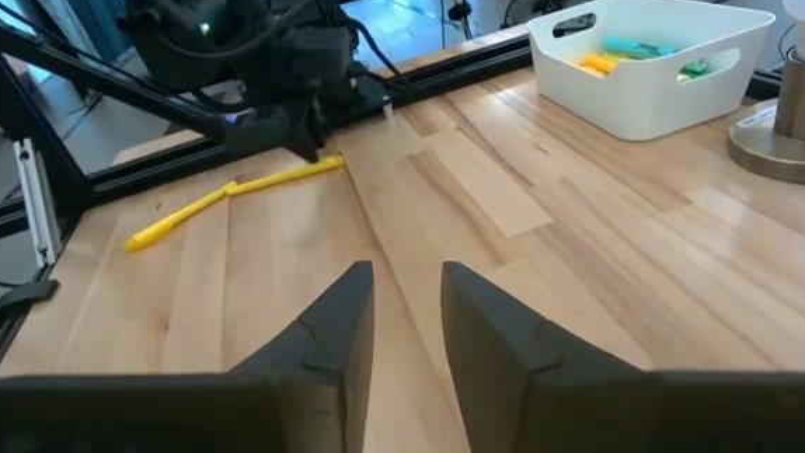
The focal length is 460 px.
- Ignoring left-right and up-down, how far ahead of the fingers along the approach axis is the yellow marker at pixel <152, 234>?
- Still 33.5 cm.
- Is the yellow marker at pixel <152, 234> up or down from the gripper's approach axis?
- Shift down.
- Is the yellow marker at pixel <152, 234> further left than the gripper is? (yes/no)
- Yes.
